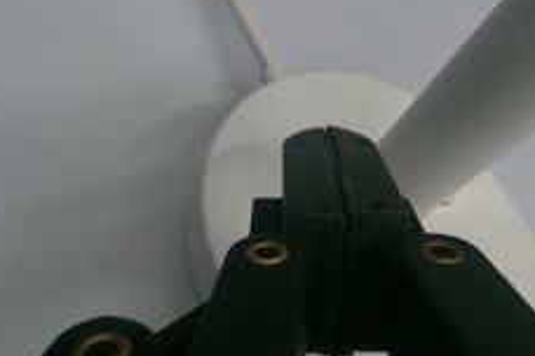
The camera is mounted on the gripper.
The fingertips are 0.061m off the table.
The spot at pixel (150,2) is 0.000m above the table.
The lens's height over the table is 0.155m.
